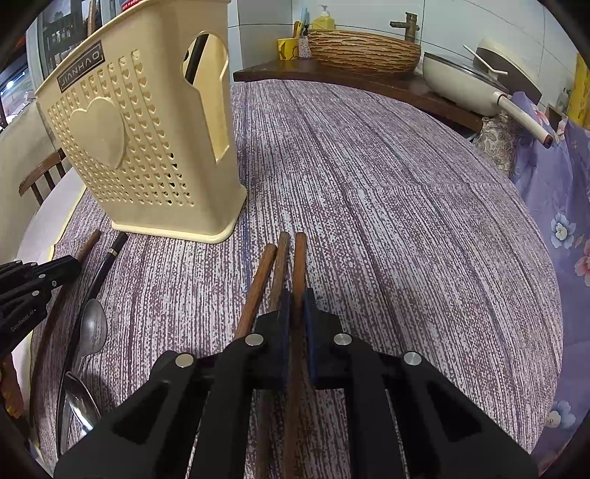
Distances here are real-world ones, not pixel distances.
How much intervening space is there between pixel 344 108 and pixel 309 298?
32.0cm

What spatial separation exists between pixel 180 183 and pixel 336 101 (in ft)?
1.079

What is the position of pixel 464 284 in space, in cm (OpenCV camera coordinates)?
(12.3, 3.4, 12.9)

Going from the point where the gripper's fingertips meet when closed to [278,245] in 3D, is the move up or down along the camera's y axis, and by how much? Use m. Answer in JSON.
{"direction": "up", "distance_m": 0.032}

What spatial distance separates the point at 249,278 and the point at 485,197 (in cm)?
25.9

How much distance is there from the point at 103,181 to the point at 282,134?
0.657 feet

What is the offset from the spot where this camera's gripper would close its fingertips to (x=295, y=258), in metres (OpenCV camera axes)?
(-0.001, -0.024, 0.013)

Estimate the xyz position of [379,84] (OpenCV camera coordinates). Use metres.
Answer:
(0.220, -0.401, 0.465)

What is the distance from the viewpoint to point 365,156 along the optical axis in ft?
0.725

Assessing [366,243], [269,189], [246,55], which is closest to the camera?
[366,243]

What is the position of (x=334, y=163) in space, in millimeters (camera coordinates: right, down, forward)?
(38, -73, 211)

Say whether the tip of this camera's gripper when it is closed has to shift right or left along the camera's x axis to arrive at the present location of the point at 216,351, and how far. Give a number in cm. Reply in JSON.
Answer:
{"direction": "left", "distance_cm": 4.5}

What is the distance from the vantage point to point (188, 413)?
4.8 centimetres

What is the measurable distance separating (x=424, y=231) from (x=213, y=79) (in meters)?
0.181

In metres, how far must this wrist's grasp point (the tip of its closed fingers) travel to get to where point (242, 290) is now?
0.034

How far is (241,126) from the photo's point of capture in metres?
0.272

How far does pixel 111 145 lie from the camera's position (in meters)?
0.088

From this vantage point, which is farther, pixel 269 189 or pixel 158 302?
pixel 269 189

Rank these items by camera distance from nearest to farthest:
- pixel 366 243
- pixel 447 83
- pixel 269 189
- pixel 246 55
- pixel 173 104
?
1. pixel 173 104
2. pixel 366 243
3. pixel 269 189
4. pixel 447 83
5. pixel 246 55

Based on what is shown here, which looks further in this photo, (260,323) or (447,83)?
(447,83)

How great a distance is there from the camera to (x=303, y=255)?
0.143m

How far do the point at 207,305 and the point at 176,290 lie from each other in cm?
2.6

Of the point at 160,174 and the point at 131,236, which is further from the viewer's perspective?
the point at 131,236

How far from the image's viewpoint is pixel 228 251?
0.492ft

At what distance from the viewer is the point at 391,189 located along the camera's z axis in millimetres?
186

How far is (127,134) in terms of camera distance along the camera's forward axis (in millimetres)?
85

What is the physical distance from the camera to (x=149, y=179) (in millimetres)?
113
